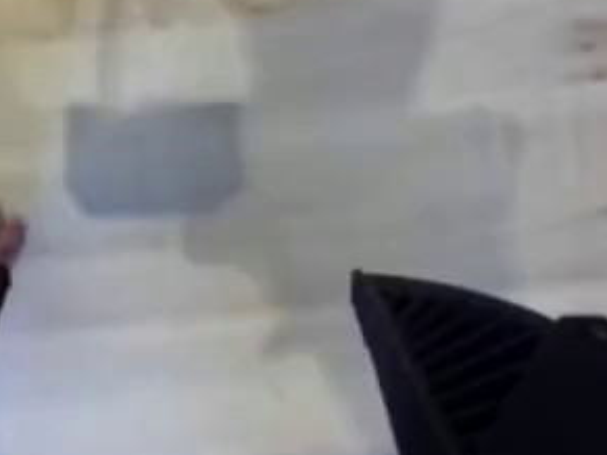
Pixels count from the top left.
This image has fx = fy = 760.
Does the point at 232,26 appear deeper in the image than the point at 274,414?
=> No
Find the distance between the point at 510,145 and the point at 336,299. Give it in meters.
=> 0.102 m
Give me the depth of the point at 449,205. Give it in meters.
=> 0.356 m
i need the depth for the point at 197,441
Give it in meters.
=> 0.380 m
